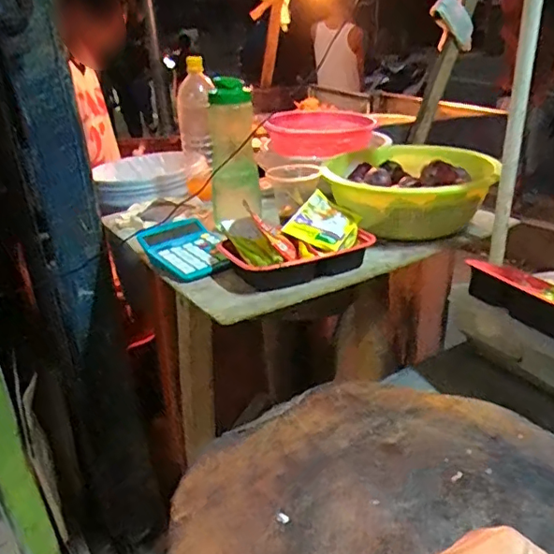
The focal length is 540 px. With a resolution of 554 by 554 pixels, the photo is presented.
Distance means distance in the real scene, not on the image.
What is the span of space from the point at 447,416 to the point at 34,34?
0.885 meters

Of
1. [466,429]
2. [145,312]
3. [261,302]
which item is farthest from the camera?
[145,312]

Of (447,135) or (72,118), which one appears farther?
(447,135)

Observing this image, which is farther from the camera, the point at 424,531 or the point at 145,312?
the point at 145,312

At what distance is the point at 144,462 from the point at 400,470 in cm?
93.5

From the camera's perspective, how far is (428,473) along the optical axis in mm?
521

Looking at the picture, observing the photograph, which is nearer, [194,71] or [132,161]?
[194,71]

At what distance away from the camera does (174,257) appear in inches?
33.30

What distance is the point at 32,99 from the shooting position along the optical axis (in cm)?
91.5

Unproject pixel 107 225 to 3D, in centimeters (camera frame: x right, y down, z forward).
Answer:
(-33.2, -10.2, 106.6)

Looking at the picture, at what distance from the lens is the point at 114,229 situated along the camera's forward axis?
1057 mm

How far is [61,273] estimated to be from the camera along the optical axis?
1.044 meters

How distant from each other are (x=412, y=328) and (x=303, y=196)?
0.969 m

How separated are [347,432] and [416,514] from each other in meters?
0.109

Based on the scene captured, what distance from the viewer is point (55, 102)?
3.210 ft

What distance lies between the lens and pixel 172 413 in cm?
131.2

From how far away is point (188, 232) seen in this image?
910 mm

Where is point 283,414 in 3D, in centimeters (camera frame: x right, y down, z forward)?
(0.7, 14.8, 58.8)

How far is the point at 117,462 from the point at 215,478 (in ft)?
2.892

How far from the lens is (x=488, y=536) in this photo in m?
0.365

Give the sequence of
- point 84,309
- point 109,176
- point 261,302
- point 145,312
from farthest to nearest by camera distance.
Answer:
point 145,312 → point 109,176 → point 84,309 → point 261,302

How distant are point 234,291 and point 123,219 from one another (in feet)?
1.251

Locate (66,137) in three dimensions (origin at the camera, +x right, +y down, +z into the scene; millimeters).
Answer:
(-383, -255, 994)
